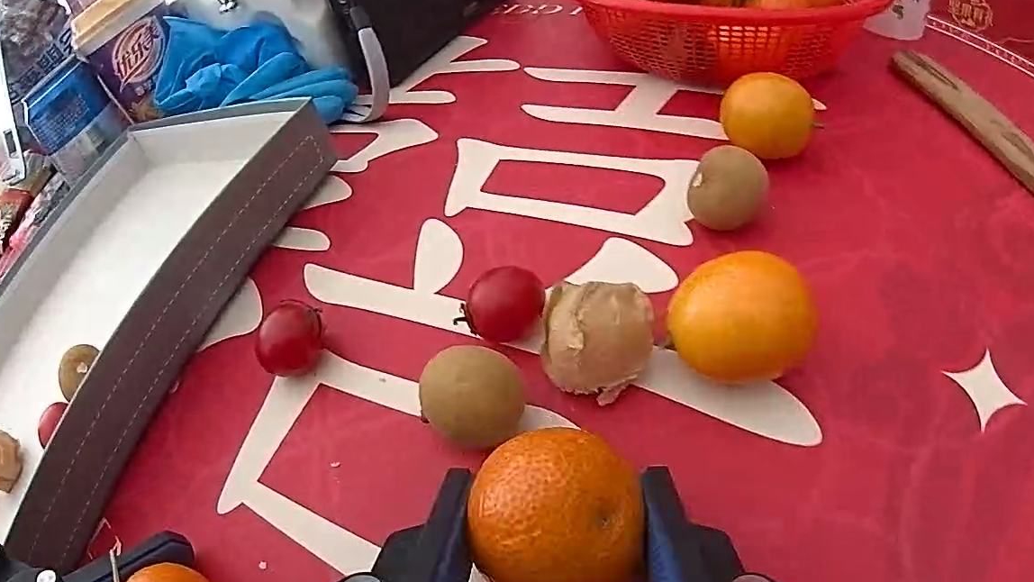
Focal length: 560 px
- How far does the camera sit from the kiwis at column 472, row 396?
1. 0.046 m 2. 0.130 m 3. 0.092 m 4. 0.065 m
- 2
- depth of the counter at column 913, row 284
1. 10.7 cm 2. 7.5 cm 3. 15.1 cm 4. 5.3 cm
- 3
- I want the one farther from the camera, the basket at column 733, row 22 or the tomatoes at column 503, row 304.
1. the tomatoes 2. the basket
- 2
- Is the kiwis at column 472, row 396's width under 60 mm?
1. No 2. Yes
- 2
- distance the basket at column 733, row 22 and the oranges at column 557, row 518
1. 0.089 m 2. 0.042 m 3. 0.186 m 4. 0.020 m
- 3
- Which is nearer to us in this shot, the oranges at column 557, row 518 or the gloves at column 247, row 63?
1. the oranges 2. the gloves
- 1
